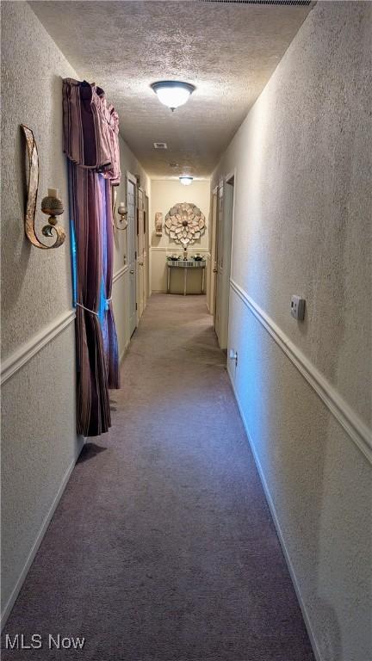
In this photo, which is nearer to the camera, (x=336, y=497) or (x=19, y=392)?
(x=336, y=497)

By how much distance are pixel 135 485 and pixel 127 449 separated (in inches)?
15.9

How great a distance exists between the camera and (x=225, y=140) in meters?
4.22

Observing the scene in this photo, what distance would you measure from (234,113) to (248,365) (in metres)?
1.81

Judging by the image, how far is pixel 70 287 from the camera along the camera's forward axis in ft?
7.63

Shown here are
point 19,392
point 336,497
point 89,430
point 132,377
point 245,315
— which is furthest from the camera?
point 132,377

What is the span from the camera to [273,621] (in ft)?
5.08

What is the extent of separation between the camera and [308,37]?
165 cm

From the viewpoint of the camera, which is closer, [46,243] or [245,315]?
[46,243]

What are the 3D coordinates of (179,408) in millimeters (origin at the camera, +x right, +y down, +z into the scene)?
(-49, 593, 3342)

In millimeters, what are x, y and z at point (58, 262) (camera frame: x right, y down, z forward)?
(-606, -327, 2098)

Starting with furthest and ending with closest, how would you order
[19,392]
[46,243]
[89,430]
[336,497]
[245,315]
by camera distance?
[245,315] → [89,430] → [46,243] → [19,392] → [336,497]

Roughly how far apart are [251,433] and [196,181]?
675 cm

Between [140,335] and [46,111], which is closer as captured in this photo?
[46,111]

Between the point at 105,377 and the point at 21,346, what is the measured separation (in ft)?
3.60

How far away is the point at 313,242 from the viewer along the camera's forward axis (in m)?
1.56

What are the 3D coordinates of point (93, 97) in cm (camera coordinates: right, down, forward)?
(-46, -115, 217)

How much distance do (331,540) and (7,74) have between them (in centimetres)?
179

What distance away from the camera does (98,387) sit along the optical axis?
8.54 feet

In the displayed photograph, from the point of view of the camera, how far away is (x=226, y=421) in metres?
3.16

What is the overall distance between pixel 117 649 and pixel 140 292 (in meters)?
5.29

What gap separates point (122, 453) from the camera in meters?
2.68

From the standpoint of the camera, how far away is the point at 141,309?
21.7ft
